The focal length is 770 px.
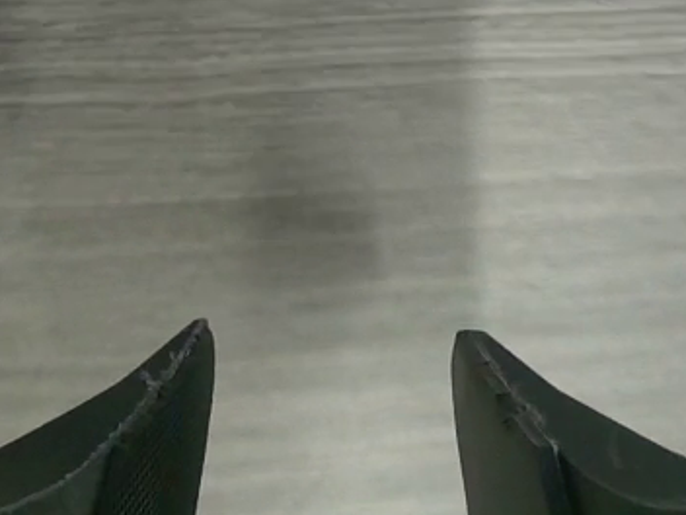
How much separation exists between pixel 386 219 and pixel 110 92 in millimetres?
67

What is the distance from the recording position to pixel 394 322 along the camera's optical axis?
0.19 meters

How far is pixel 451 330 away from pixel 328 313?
0.03m

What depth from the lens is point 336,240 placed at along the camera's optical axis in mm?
179

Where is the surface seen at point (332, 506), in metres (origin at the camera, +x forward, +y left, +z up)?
(0.199, 0.003, -0.064)

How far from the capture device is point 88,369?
183 millimetres

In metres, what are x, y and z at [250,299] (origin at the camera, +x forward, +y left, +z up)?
(0.181, 0.022, -0.010)

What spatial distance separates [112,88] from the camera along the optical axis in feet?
0.54

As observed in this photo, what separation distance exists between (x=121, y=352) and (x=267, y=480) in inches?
1.95

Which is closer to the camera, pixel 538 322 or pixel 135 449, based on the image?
pixel 135 449

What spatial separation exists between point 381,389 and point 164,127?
81mm

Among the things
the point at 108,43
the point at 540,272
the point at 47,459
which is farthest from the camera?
the point at 540,272

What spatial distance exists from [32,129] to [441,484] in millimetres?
132

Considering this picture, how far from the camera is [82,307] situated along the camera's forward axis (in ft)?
0.59

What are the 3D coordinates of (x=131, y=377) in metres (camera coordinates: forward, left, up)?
(0.113, 0.031, -0.018)

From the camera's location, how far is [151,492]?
0.10m

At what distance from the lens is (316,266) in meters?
0.18

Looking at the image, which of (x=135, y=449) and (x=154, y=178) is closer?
(x=135, y=449)

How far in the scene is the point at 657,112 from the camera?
0.578 ft

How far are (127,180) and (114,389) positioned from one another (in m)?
0.07

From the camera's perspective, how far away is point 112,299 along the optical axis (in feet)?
0.59

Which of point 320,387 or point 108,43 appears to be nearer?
point 108,43

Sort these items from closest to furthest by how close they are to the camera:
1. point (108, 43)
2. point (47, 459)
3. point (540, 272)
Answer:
point (47, 459)
point (108, 43)
point (540, 272)
